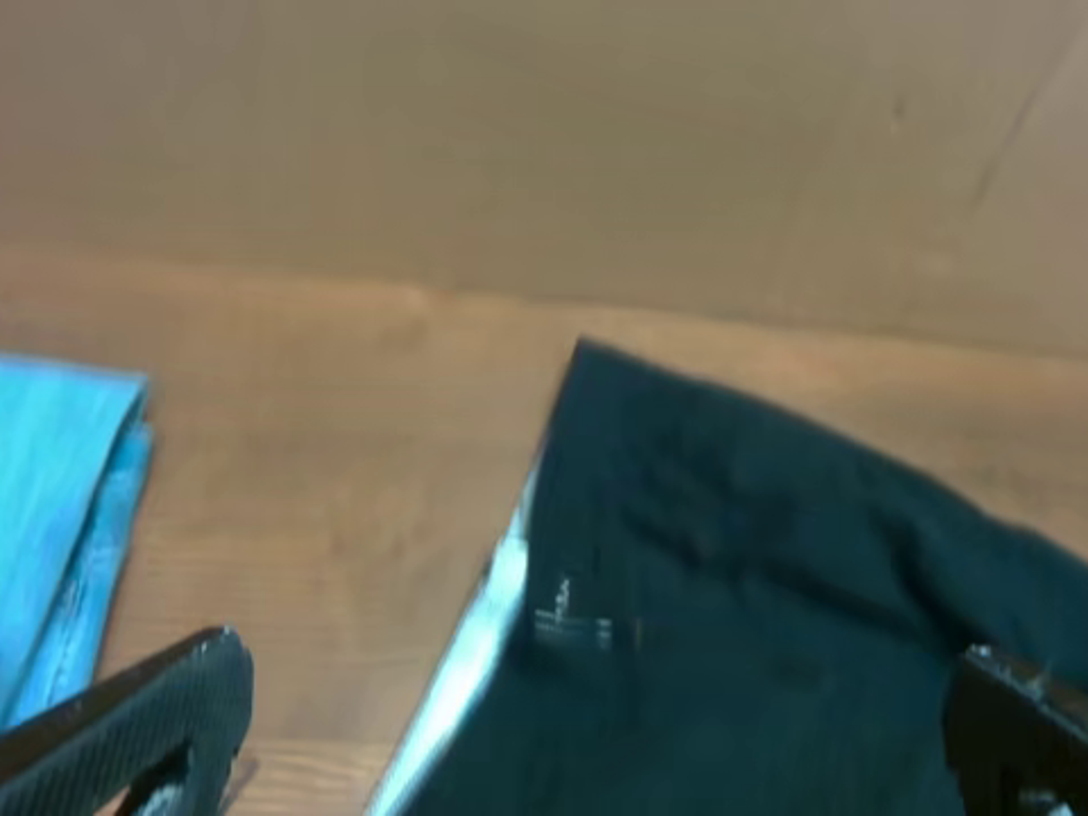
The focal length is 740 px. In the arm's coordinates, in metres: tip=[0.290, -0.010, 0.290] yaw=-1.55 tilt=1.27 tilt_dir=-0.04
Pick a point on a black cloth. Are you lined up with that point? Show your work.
Black cloth: at (794, 576)
Going straight down, the gripper lands: below the picture
Gap right in the picture ≈ 0.166 m
Gap up in the picture ≈ 0.205 m
Picture right, in the arm's axes = (cos(yaw), sin(yaw)) = (cos(-1.55), sin(-1.55)) = (0.021, -1.000)
Picture up, in the arm's axes = (-sin(yaw), cos(yaw)) = (1.000, 0.021)
Move = gap right × picture right + gap up × picture up = 0.166 × (0.021, -1.000) + 0.205 × (1.000, 0.021) = (0.208, -0.162) m
Goal = tip + move = (0.290, -0.010) + (0.208, -0.162) = (0.498, -0.172) m
Length of the move = √(0.208² + (-0.162)²) = 0.264 m
Lined up (within 0.02 m)? 0.264 ≥ 0.02, so no
